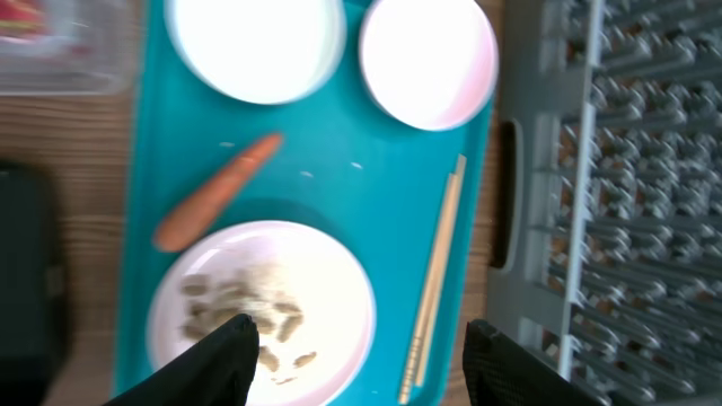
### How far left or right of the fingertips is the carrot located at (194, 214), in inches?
About 5.1 in left.

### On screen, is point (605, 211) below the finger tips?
No.

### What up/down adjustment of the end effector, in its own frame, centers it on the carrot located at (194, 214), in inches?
It's 2.3 in down in the gripper's frame.

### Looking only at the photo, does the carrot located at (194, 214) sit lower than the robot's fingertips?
No.

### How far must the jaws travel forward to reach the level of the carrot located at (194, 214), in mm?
179 mm more.

